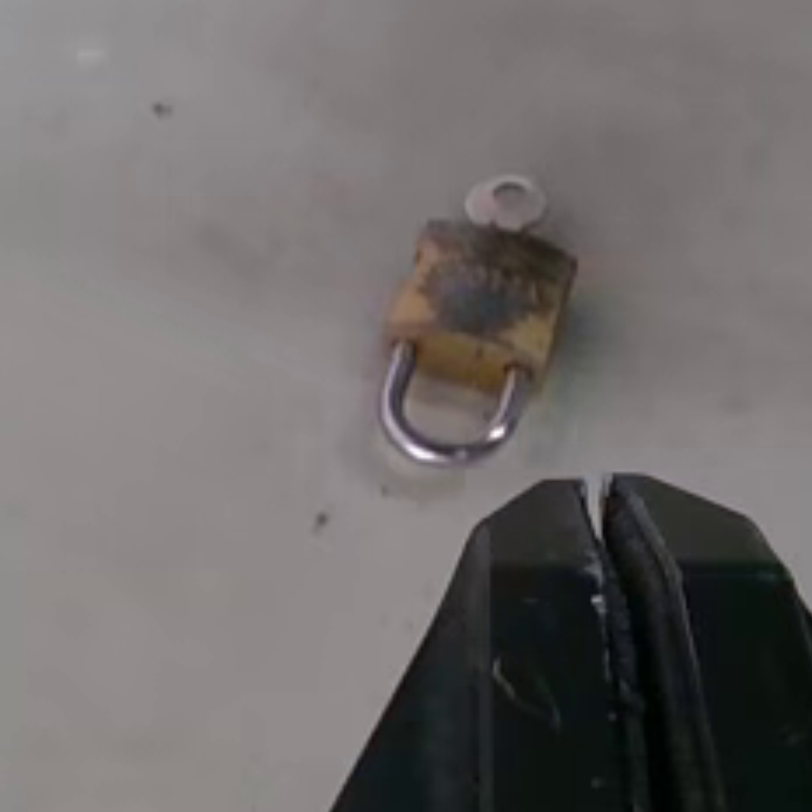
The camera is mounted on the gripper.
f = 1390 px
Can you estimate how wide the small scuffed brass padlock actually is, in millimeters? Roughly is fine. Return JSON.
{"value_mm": 23}
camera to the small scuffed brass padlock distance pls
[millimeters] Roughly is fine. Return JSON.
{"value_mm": 196}
